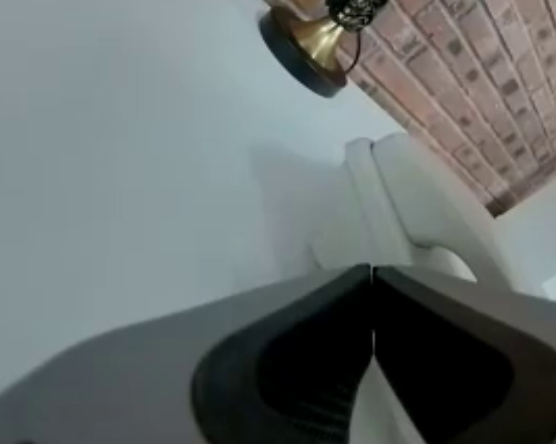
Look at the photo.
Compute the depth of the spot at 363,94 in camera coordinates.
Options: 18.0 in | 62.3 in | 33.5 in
18.0 in

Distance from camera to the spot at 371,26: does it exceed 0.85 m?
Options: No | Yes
No

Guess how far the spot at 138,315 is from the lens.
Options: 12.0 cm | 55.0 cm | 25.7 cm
12.0 cm

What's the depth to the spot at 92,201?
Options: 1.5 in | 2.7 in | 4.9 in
4.9 in

